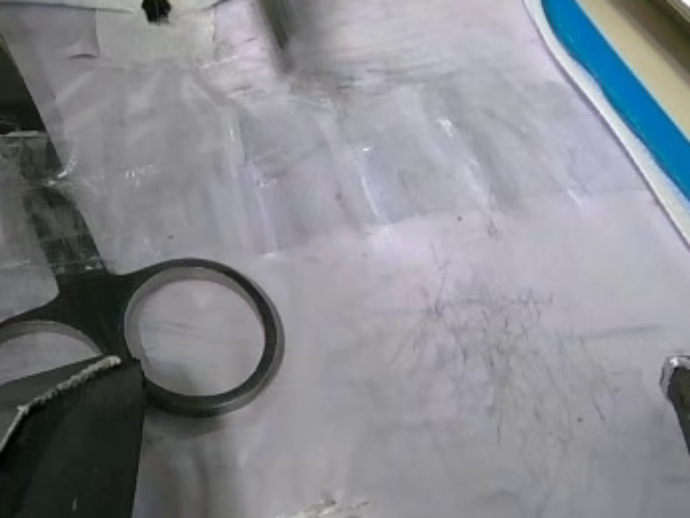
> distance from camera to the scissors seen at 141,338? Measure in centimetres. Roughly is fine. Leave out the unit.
10
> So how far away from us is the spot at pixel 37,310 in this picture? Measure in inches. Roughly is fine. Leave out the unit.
4
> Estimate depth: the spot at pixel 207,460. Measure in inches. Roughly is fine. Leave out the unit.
4
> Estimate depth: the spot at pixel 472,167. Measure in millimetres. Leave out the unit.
126
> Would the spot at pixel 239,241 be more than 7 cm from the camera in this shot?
Yes.
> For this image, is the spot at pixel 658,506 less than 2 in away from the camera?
No.
